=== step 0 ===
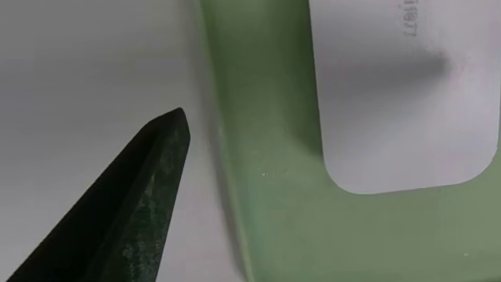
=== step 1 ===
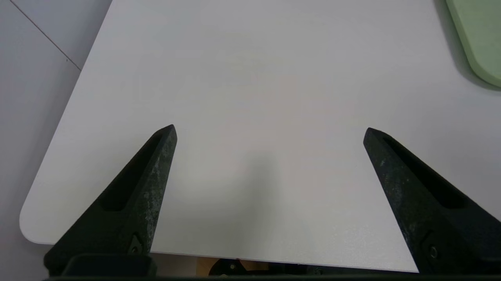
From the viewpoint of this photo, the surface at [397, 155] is 0.097 m away.
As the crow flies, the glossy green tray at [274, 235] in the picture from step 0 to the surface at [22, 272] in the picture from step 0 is 0.133 m.
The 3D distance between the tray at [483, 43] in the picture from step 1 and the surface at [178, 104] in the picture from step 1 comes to 0.334 m.
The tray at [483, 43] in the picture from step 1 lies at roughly 0.271 m from the camera.
